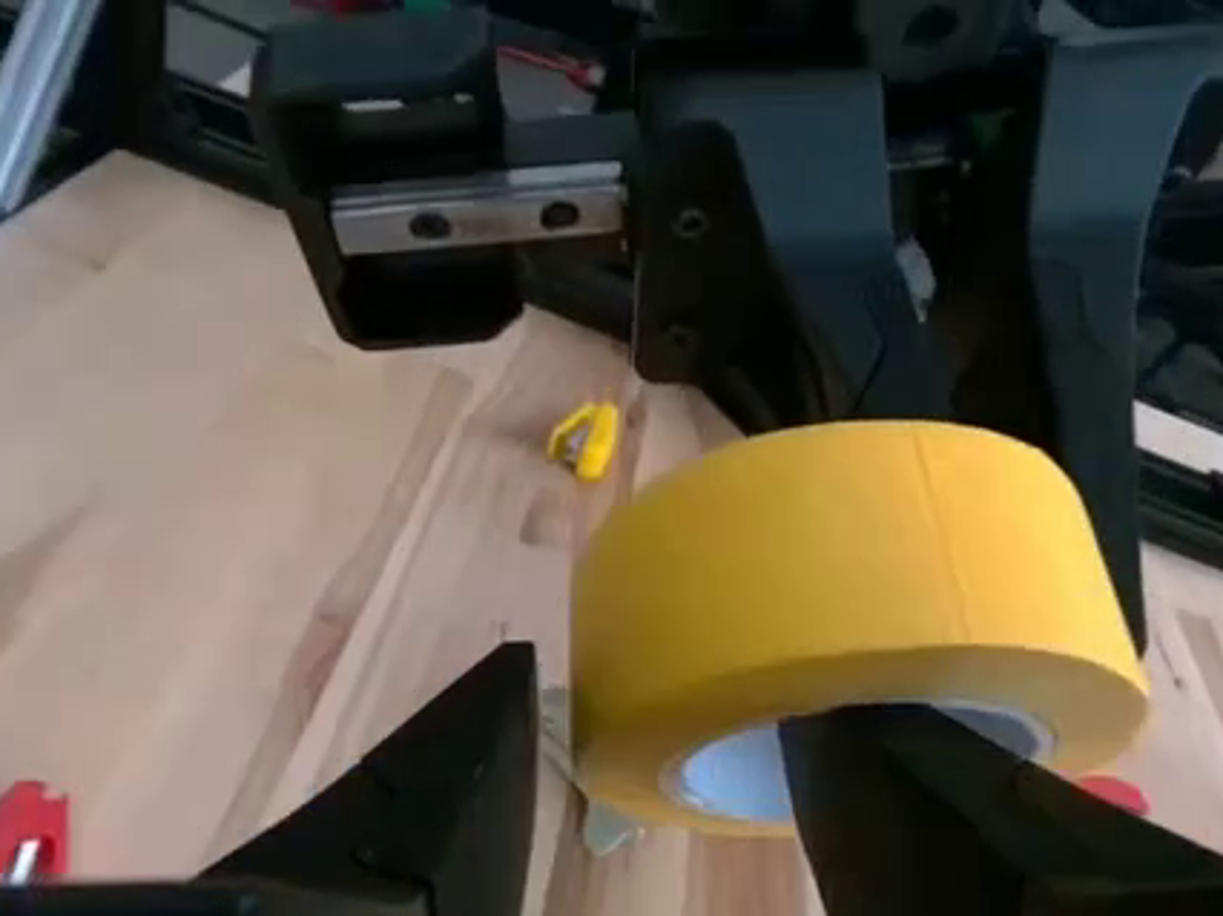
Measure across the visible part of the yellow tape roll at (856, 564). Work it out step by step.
Actual size ~ 5.4 cm
Edge pixels: (575, 675), (1103, 565)
Size in pixels = sqrt((1103 - 575)**2 + (675 - 565)**2) = 539 px
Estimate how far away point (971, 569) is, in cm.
8.2
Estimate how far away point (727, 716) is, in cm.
9.1
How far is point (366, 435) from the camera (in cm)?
40.5
